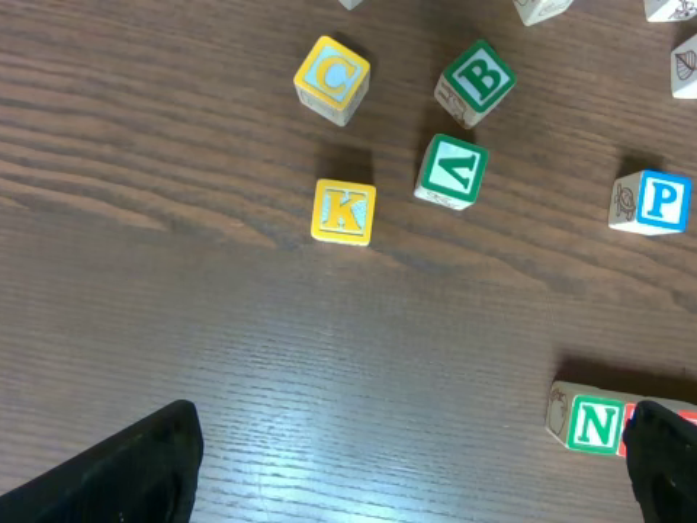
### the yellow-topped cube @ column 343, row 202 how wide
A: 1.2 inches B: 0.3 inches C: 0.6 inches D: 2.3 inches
A

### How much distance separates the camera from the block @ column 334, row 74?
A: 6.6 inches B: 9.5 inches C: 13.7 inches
B

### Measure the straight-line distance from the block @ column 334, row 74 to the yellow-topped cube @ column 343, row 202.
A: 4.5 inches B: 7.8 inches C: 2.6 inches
C

